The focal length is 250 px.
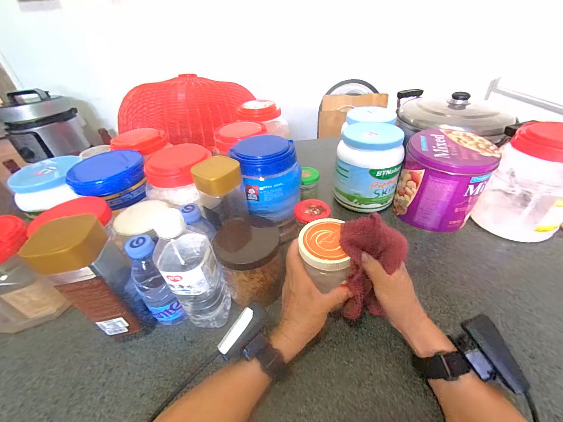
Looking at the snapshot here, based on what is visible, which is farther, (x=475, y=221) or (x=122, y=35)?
(x=122, y=35)

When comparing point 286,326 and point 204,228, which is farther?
point 204,228

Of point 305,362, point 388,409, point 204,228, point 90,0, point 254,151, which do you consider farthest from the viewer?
point 90,0

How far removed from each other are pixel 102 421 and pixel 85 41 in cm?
151.0

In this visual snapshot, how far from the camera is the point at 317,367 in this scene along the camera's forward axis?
33.3 cm

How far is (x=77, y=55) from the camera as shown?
1135 millimetres

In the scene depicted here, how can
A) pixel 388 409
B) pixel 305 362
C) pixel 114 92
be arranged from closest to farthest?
pixel 388 409 < pixel 305 362 < pixel 114 92

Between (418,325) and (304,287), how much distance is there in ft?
0.48

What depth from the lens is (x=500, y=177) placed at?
458 millimetres

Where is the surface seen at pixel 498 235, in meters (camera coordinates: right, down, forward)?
(0.438, 0.050, 0.494)

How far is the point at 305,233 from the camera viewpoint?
1.171 ft

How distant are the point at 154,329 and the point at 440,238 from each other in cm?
54.9

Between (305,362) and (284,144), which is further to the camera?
(284,144)

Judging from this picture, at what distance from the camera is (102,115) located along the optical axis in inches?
50.90

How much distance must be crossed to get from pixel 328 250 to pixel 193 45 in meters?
1.43

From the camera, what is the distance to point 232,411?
0.847 ft

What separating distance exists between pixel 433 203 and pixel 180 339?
0.51 metres

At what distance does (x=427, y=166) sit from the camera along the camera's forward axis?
17.82 inches

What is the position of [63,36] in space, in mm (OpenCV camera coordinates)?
(-982, -787, 1104)

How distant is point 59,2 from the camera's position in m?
1.03

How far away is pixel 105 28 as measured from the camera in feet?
3.69

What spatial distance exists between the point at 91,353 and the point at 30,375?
76mm

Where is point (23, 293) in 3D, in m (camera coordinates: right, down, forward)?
(-0.376, 0.121, 0.357)
